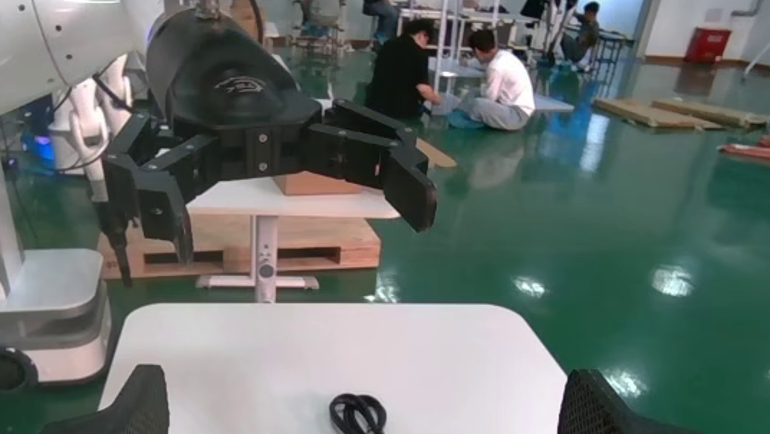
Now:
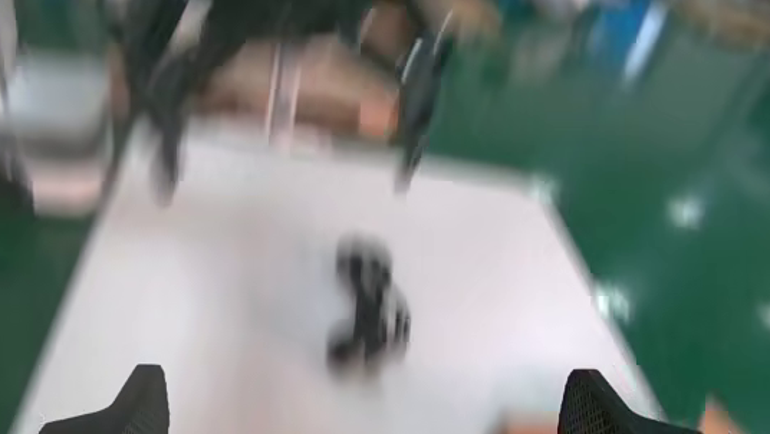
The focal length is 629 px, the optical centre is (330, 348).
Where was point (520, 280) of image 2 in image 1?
[519, 389]
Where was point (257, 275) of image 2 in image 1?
[261, 424]
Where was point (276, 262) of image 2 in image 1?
[278, 408]
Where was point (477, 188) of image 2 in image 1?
[462, 304]
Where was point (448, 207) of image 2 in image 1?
[437, 327]
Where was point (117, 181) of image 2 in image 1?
[116, 351]
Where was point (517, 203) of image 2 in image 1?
[503, 312]
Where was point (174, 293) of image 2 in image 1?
out of view
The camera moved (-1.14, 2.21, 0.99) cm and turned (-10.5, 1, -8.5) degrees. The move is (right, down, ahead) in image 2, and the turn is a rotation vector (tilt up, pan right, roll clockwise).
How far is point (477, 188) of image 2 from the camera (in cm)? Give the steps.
Same point in image 1: (462, 304)
Lens distortion: small
Corrected for the turn = (462, 304) rotated by (10.5, -1, 8.5) degrees = (468, 206)
Parallax in y = 206 - 188 = 18 px
Pixels from centre = 206 - 348 = -142 px
Depth = (focal length × move down - pixels from centre × move ahead) / parallax = (629 × 2.21 - (-142) × 0.99) / 18 = (1390.09 - (-140.58)) / 18 = 1530.67 / 18 = 85.0 cm
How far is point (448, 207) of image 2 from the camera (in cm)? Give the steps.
Same point in image 1: (437, 327)
Lens distortion: small
Corrected for the turn = (437, 327) rotated by (10.5, -1, 8.5) degrees = (438, 226)
Parallax in y = 226 - 207 = 19 px
Pixels from centre = 226 - 348 = -122 px
Depth = (focal length × move down - pixels from centre × move ahead) / parallax = (629 × 2.21 - (-122) × 0.99) / 19 = (1390.09 - (-120.78)) / 19 = 1510.87 / 19 = 79.5 cm
